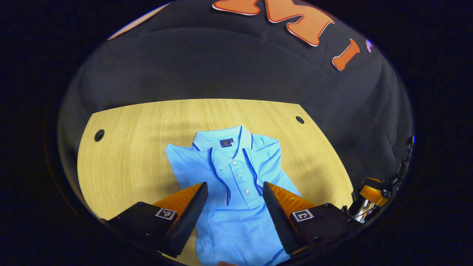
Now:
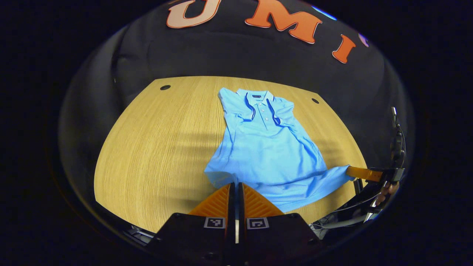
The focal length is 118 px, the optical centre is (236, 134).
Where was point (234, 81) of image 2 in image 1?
[189, 110]
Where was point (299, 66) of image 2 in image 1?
[285, 76]
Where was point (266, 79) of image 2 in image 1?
[236, 97]
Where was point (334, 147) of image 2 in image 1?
[326, 191]
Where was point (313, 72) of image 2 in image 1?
[302, 83]
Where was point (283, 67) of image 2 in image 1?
[262, 78]
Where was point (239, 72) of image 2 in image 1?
[194, 92]
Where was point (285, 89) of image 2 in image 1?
[263, 110]
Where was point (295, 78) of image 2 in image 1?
[277, 91]
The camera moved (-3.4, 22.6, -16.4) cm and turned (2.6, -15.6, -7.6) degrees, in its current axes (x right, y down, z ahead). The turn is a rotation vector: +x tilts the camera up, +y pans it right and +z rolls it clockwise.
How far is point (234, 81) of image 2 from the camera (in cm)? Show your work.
Match in image 1: (189, 110)
Lens distortion: too large to triangulate
Depth by eye ≈ 57.6 cm
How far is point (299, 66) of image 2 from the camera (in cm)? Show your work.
Match in image 1: (285, 76)
Lens distortion: too large to triangulate
Depth by eye ≈ 47.9 cm
